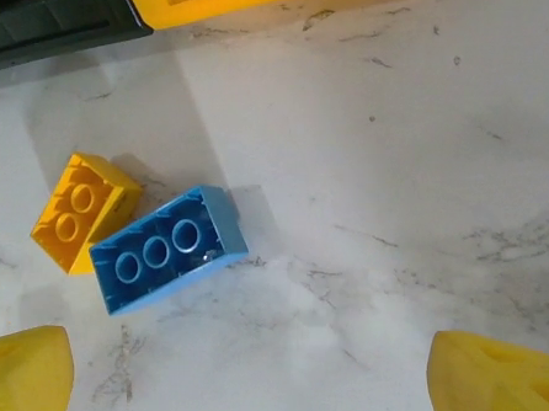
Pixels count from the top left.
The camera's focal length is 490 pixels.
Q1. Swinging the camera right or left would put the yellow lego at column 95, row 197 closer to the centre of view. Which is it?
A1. left

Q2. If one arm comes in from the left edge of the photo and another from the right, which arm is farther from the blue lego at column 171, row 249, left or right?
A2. right

